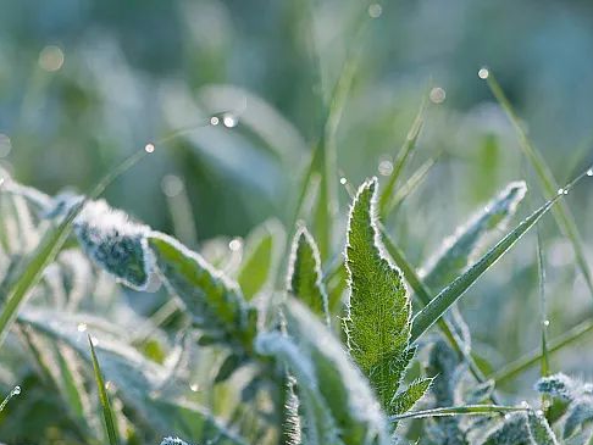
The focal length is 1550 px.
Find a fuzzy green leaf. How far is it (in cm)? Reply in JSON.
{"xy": [376, 302], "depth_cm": 20.9}
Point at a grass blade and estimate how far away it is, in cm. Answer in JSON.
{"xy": [559, 210], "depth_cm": 26.5}
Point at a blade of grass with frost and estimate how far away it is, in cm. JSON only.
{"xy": [22, 295], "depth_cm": 21.9}
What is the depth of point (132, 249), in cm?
22.7
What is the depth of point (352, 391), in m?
0.184
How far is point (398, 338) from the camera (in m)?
0.210
